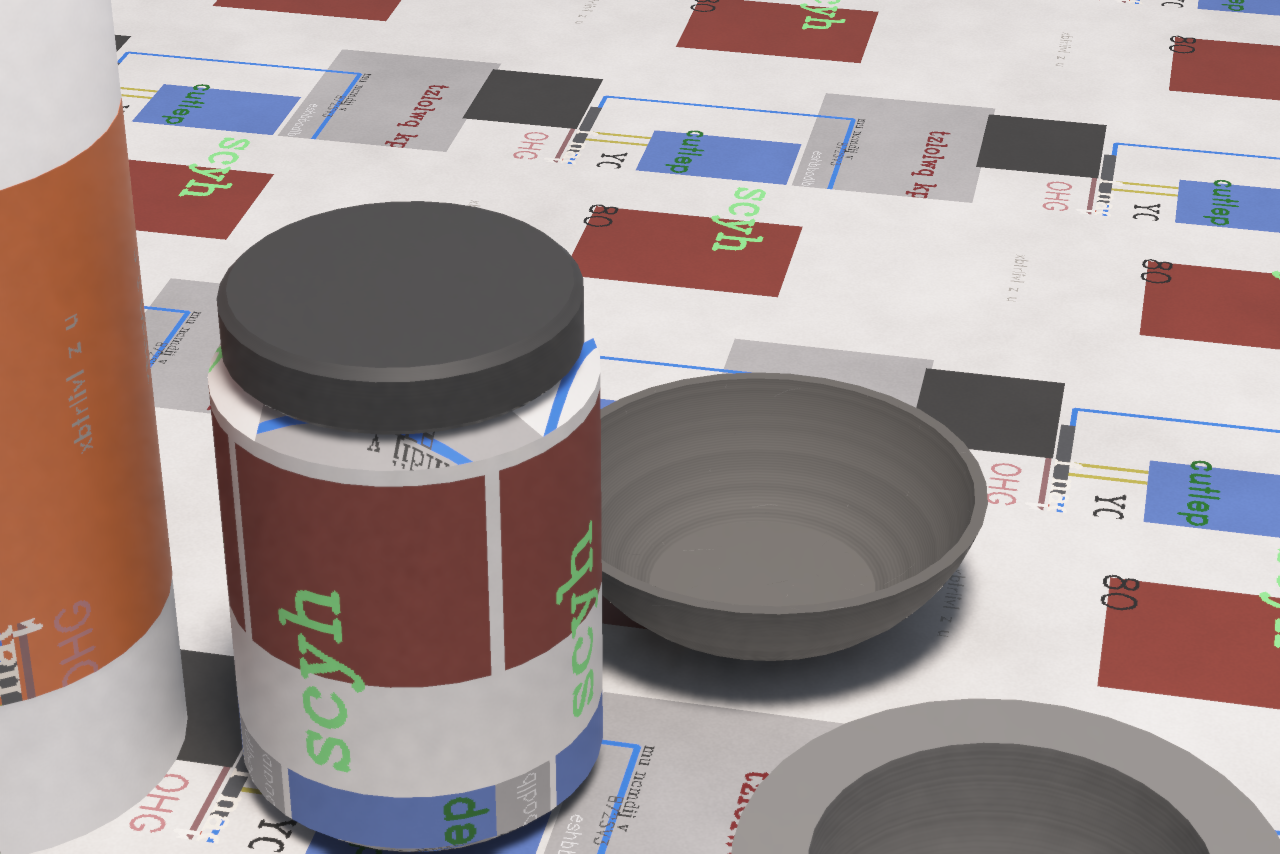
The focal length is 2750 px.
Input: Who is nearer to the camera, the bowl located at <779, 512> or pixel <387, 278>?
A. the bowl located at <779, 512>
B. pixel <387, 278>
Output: B
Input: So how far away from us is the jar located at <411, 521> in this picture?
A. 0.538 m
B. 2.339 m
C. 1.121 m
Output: A
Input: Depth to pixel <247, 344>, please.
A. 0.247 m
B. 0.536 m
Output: B
